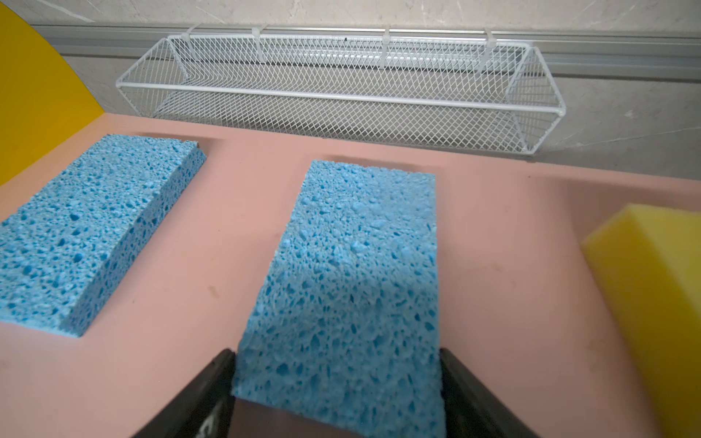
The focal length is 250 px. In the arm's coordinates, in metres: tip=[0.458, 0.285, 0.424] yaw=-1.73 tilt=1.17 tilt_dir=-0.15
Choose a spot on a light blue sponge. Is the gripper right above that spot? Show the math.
Light blue sponge: at (337, 359)
Spot straight below the gripper: (331, 359)
Gap right in the picture ≈ 0.003 m
Gap up in the picture ≈ -0.004 m
Picture right, in the arm's axes = (cos(yaw), sin(yaw)) = (cos(-1.73), sin(-1.73)) = (-0.159, -0.987)
Picture up, in the arm's axes = (-sin(yaw), cos(yaw)) = (0.987, -0.159)
Move = gap right * picture right + gap up * picture up = 0.003 * (-0.159, -0.987) + (-0.004) * (0.987, -0.159) = (-0.004, -0.002) m
Target = tip + move = (0.458, 0.285) + (-0.004, -0.002) = (0.454, 0.283) m
Length of the move = sqrt((-0.004)^2 + (-0.002)^2) = 0.004 m
Lined up (within 0.02 m)? 0.004 < 0.02, so yes
